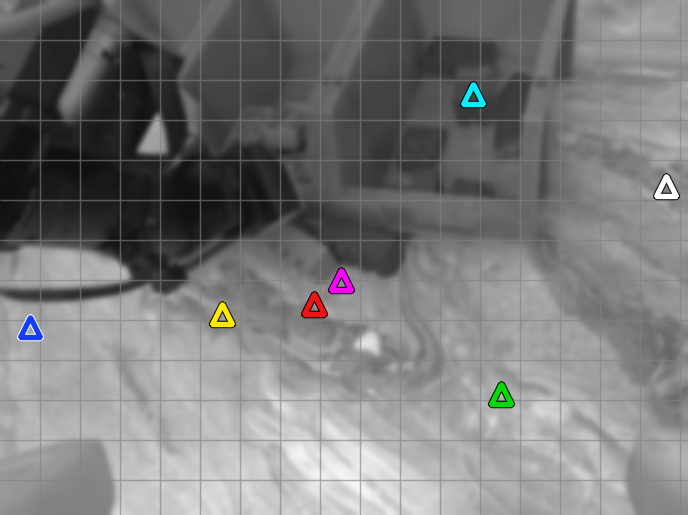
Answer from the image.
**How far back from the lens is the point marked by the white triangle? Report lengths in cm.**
39.3 cm

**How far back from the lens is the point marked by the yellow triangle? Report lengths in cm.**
45.9 cm

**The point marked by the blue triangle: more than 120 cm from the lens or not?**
no

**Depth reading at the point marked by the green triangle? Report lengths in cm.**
35.4 cm

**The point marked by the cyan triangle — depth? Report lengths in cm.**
45.2 cm

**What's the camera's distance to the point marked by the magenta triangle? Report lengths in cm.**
43.9 cm

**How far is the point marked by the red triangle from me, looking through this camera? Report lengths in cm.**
43.5 cm

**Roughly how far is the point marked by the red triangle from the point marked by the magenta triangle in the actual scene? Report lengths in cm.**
2.9 cm

